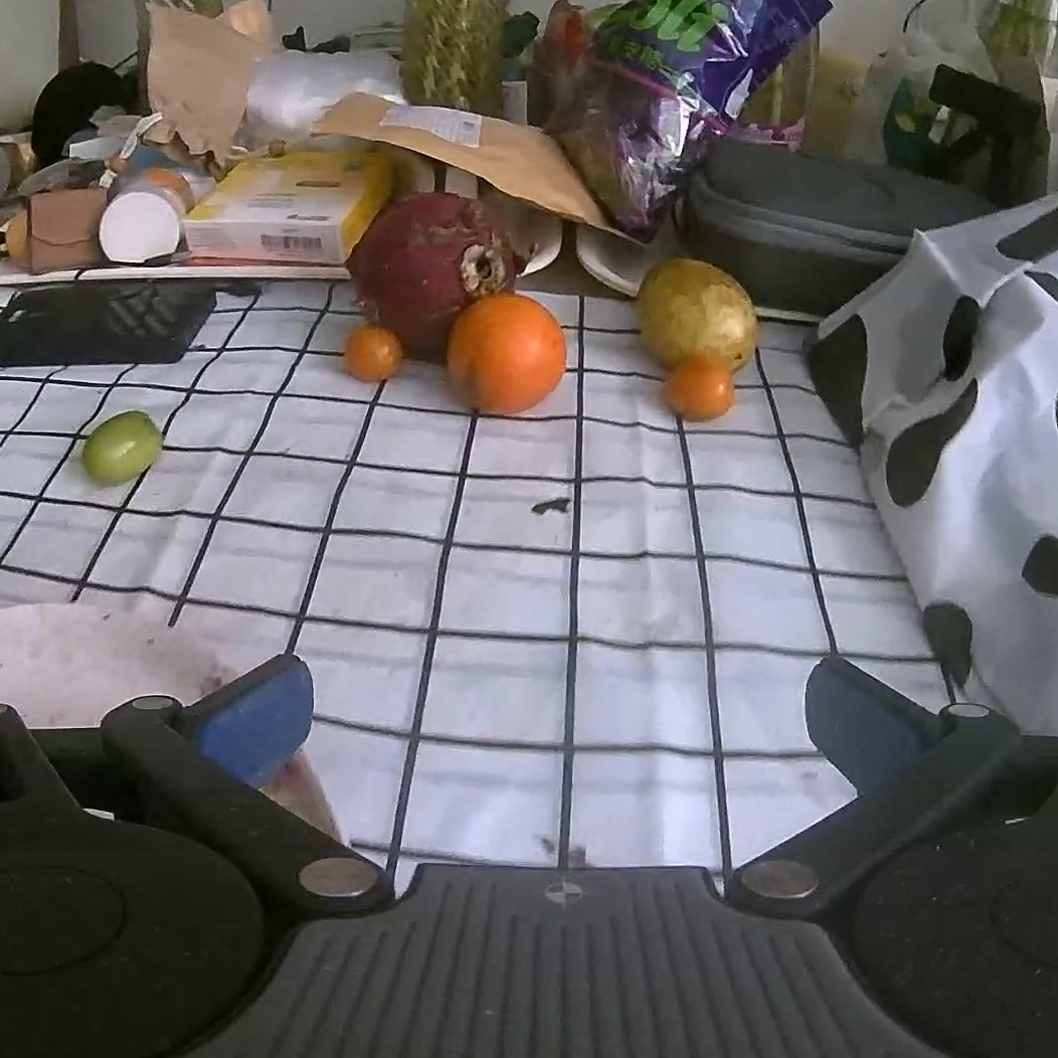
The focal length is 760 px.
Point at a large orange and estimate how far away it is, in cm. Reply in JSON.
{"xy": [507, 345], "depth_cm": 30.8}
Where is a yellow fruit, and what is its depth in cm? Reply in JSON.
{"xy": [697, 309], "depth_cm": 34.1}
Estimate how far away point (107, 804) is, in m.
0.073
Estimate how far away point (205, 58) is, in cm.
41.4
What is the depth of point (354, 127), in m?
0.367
